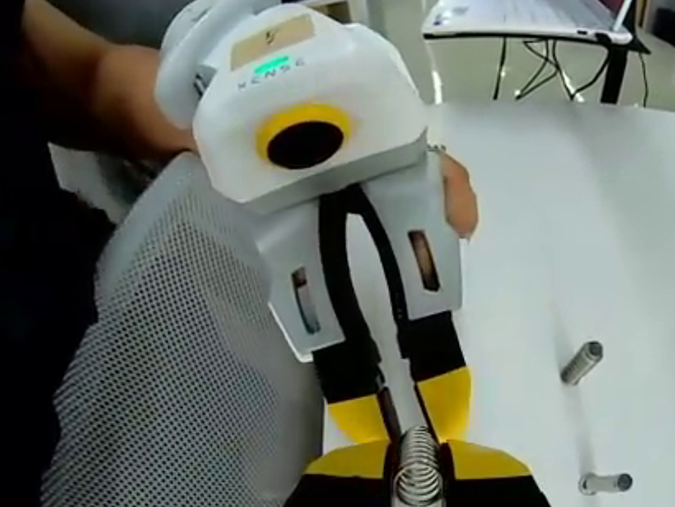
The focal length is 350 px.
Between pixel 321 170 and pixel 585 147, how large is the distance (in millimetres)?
405

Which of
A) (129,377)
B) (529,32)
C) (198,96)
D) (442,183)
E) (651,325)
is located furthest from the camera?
(529,32)

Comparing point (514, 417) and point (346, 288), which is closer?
point (346, 288)

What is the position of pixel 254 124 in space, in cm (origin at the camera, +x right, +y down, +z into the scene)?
(-2.4, -3.5, 8.9)

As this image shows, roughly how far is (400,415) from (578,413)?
0.439 feet

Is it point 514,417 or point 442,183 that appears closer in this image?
point 442,183

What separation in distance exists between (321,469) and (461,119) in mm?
467

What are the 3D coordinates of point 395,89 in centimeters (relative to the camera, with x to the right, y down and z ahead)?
(1.5, -4.7, 9.1)

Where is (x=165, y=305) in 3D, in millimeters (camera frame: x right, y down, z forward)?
(-113, 30, 205)

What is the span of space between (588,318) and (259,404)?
27.3cm

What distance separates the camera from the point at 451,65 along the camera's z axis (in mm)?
2093

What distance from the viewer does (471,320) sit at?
0.260m

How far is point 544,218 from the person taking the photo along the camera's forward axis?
0.985ft

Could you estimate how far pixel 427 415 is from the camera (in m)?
0.122

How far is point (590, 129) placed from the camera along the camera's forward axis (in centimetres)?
37.0

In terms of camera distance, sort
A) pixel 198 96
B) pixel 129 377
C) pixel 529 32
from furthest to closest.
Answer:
pixel 529 32, pixel 129 377, pixel 198 96

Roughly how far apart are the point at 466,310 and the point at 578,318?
96 millimetres

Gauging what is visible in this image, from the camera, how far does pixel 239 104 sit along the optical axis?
0.085 m

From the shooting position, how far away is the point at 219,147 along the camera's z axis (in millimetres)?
95

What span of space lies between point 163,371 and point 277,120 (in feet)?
0.576

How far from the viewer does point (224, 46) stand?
9.4 centimetres

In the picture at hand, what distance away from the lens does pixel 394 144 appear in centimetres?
11.4

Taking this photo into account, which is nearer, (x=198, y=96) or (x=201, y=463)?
(x=198, y=96)
